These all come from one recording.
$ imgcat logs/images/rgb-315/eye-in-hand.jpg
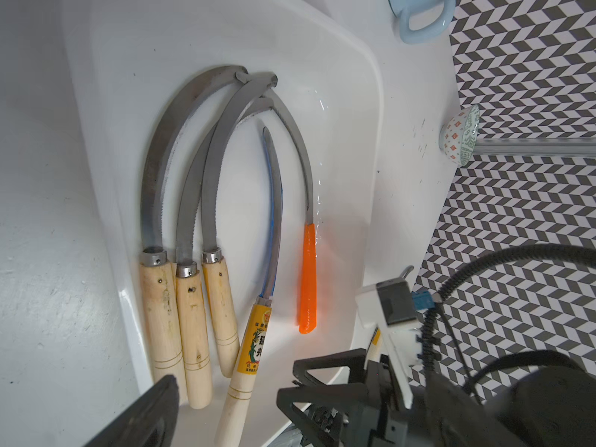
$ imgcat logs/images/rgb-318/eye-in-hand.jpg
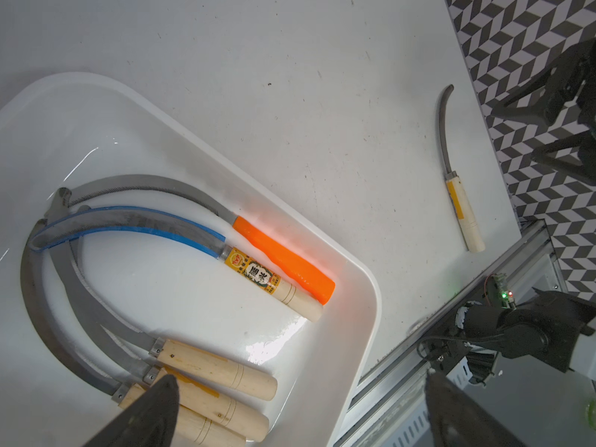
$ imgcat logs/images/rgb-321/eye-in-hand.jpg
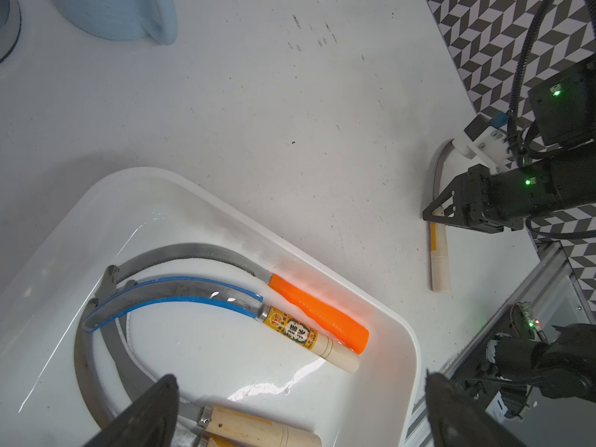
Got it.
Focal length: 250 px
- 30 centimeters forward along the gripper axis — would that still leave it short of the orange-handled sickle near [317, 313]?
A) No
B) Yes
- A
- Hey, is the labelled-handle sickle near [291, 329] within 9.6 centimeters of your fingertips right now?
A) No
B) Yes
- A
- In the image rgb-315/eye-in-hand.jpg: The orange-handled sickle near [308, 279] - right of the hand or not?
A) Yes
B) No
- A
